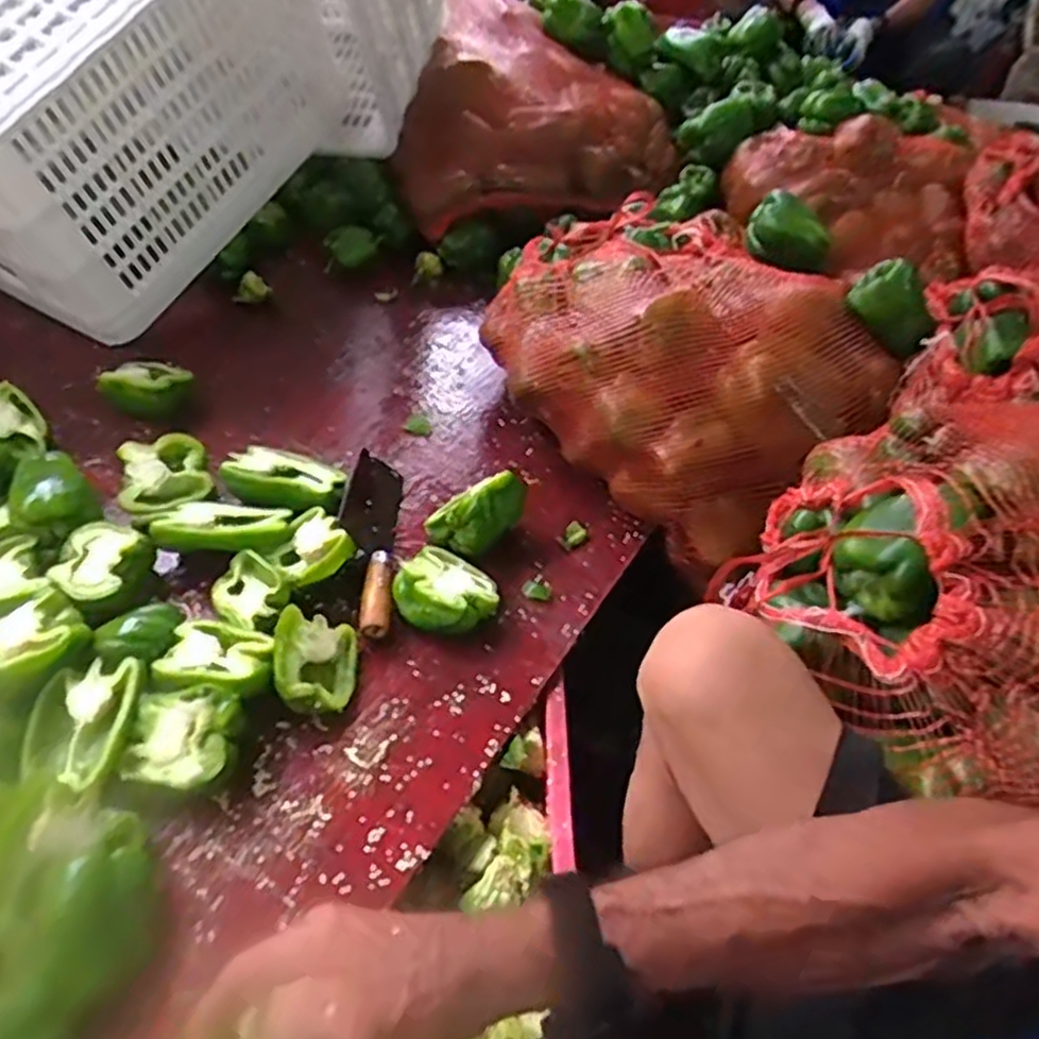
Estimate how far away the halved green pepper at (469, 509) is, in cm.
79.2
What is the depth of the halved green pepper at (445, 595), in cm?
73.8
